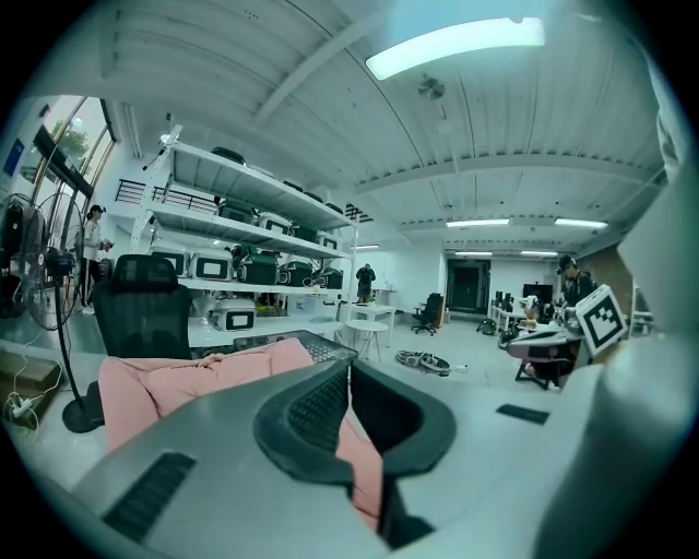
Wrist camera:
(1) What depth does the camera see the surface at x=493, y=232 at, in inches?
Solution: Around 144.7in.
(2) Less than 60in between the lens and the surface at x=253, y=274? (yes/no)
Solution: Yes.
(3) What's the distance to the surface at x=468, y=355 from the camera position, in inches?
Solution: Around 98.8in.
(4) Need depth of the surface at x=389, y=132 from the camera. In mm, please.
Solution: Around 1599mm.
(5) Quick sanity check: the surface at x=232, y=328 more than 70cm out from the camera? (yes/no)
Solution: Yes.
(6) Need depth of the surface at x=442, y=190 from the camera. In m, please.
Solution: Around 2.584m.
